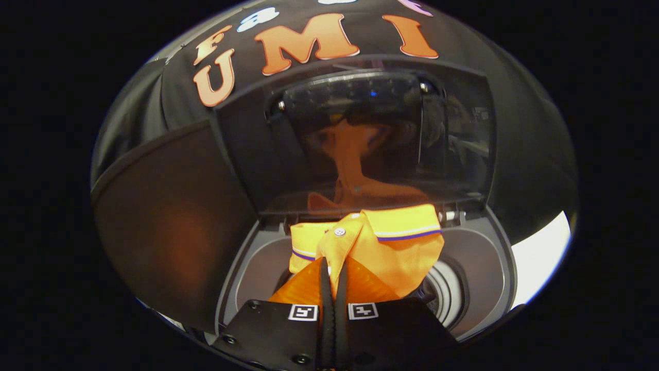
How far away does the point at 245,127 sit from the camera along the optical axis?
192 millimetres

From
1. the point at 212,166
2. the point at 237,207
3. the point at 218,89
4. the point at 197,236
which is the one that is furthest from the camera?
the point at 218,89

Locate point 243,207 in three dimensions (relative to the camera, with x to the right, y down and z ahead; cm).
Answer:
(-17.3, 4.3, 28.2)

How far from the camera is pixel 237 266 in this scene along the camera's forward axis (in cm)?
23.0

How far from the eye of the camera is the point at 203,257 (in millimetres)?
176

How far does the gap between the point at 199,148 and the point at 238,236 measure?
0.19 meters

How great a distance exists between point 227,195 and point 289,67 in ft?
1.85

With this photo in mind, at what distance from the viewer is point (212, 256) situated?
0.20 m

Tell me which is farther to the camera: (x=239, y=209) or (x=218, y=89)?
(x=218, y=89)

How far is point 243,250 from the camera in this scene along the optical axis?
249mm

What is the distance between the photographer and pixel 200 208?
19.3 cm

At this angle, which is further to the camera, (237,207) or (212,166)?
(237,207)

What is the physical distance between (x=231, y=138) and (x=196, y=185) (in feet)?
0.34

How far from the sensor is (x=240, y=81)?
472mm

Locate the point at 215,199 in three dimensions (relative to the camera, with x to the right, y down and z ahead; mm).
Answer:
(-199, 22, 226)

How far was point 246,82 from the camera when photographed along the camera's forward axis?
1.565 feet

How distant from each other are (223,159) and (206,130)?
0.07 metres
